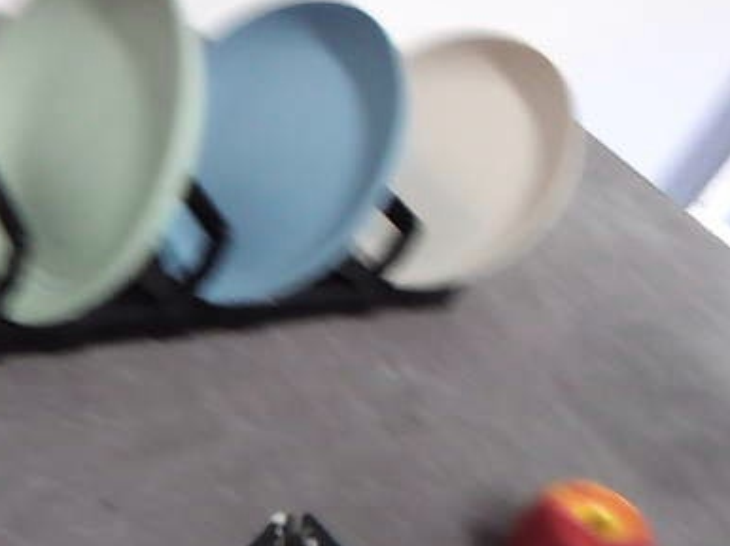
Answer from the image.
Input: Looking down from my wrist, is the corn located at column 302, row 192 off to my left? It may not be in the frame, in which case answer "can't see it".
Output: can't see it
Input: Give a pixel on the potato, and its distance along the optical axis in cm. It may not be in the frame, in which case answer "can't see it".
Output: can't see it
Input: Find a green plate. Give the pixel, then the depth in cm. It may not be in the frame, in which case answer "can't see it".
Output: column 76, row 123, 47 cm
